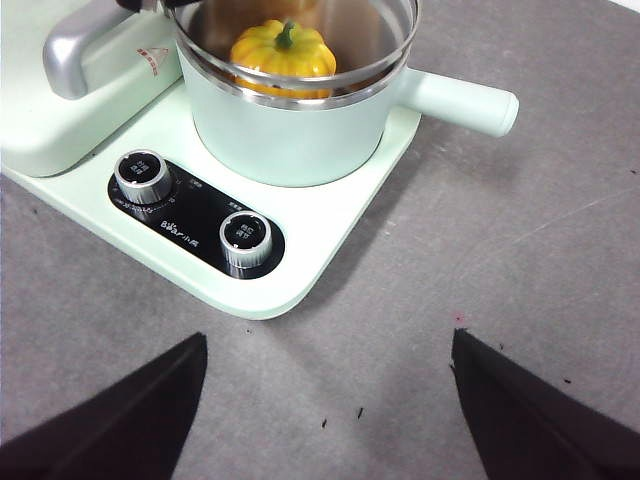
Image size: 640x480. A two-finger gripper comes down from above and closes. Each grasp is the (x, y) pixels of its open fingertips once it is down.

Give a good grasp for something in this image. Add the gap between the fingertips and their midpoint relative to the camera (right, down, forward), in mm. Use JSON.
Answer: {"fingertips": [[204, 246], [288, 241]], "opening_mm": 55, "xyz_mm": [-54, 4, 302]}

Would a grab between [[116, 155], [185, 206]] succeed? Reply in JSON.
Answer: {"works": true}

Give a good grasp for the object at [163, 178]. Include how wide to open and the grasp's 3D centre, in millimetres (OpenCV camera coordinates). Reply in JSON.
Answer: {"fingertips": [[132, 147], [155, 223]], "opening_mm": 69, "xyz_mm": [-129, -38, 315]}

